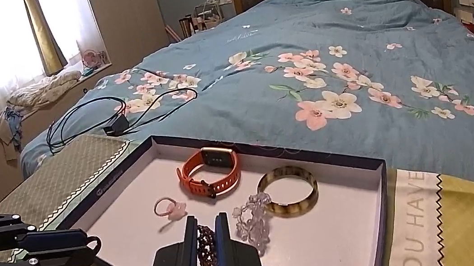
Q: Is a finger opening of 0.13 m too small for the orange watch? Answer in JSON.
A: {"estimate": false}
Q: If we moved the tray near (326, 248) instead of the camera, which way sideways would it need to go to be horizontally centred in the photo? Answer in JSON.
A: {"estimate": "left"}
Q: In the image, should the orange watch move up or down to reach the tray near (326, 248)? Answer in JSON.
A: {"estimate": "down"}
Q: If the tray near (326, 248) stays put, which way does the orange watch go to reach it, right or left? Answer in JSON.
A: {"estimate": "right"}
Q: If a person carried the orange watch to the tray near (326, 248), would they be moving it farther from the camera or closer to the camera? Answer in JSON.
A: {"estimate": "closer"}
